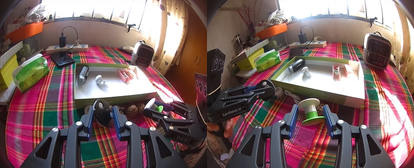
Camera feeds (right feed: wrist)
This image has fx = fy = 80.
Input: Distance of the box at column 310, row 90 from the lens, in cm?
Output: 16.7
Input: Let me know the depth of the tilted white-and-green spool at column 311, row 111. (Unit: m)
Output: 0.104
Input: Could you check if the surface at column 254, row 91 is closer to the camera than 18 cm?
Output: Yes
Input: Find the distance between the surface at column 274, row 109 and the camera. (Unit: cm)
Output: 18.4
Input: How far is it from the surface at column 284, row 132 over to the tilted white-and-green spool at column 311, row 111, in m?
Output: 0.047
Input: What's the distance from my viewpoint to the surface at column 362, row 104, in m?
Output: 0.153
